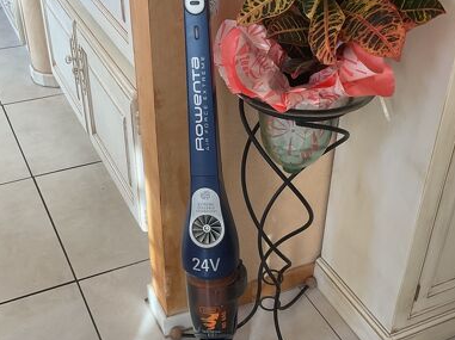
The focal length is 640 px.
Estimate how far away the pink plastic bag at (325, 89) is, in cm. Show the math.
Opposite edges: (213, 57), (393, 94)
True size ≈ 35.9 cm
Size in the image = √((393 - 213)² + (94 - 57)²) = 184 px
Distance from the camera = focal length · true size / size in the image = 640 · 35.9 / 184 = 124.9 cm
